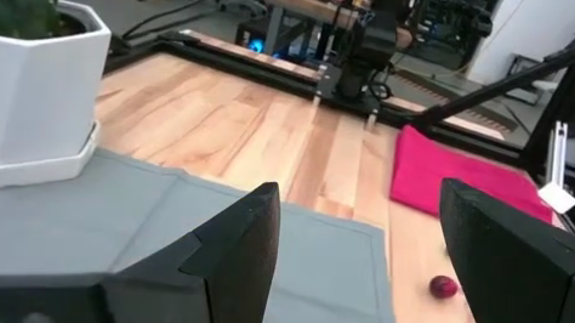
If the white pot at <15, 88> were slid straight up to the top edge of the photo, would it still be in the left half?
yes
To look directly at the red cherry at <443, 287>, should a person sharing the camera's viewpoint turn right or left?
right
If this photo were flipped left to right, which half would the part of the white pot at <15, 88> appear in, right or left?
right
